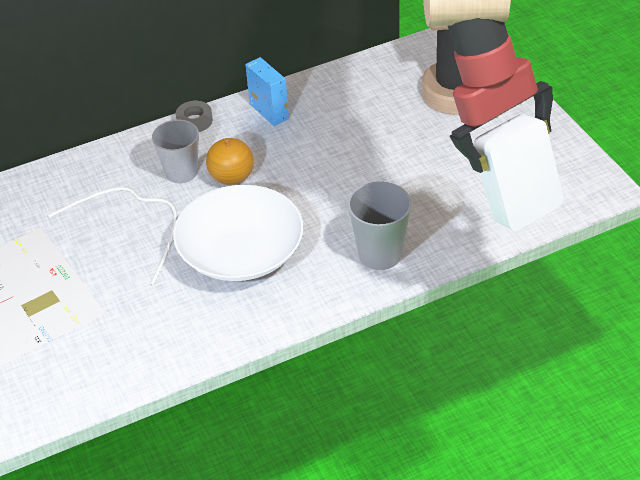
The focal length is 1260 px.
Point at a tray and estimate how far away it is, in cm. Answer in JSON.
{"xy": [519, 171], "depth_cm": 150.5}
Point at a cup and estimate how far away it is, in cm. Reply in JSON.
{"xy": [379, 209], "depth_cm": 181.0}
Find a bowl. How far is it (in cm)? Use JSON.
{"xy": [238, 232], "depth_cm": 186.4}
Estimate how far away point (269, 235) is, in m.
1.856
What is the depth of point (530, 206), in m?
1.528
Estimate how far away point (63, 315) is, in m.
1.770
